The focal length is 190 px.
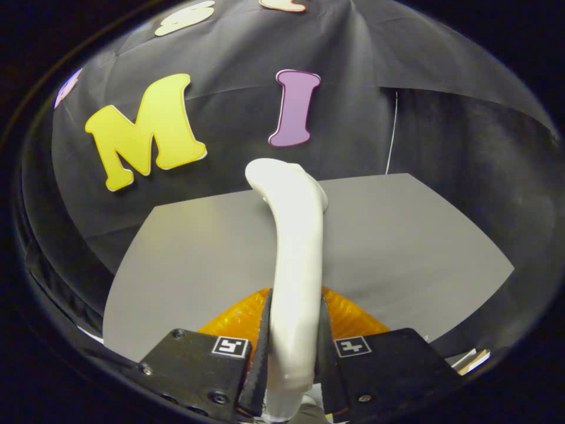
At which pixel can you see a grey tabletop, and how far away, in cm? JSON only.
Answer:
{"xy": [198, 265], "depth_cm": 18.0}

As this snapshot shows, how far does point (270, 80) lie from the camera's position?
1.336 feet

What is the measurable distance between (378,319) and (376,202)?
0.635 feet

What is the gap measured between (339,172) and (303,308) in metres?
0.615

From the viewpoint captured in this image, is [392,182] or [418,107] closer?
[392,182]

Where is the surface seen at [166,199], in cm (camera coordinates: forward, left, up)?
(51.3, 36.6, 4.7)

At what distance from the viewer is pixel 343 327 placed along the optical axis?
0.081m

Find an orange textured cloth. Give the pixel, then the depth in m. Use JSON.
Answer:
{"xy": [348, 318], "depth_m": 0.090}

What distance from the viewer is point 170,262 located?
0.184 meters

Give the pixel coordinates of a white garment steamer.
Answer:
[295, 235]

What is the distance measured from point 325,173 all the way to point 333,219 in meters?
0.457

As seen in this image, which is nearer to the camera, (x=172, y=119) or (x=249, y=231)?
(x=249, y=231)

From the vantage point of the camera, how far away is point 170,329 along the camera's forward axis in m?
0.111

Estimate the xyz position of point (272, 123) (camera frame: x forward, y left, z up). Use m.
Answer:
(0.501, 0.033, 0.296)

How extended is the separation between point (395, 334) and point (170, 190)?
61.5 cm

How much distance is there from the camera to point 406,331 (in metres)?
0.057

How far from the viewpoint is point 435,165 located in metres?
0.389

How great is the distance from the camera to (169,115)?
0.366 m

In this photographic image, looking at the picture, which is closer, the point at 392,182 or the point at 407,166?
the point at 392,182

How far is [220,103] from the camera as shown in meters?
0.417

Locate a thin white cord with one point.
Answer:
(392, 132)
